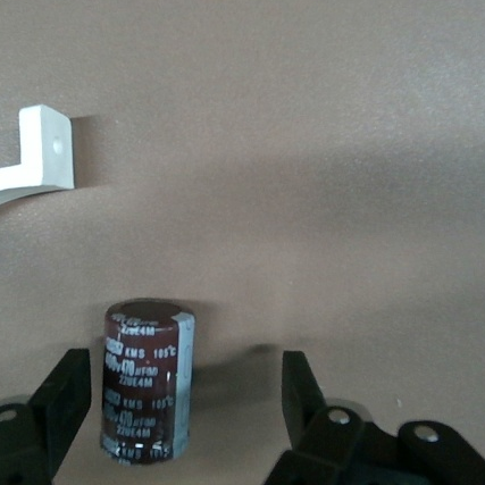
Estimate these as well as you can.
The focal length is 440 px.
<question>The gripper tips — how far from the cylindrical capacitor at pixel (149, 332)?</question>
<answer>1.6 in</answer>
